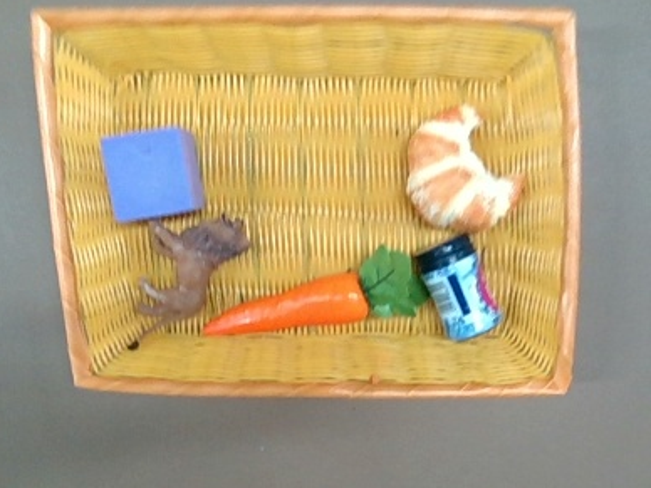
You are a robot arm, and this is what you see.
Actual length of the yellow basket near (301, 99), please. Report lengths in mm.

It's about 393 mm long.

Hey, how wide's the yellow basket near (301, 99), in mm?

It's about 280 mm across.

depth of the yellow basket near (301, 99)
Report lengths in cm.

Looks like 52.5 cm.

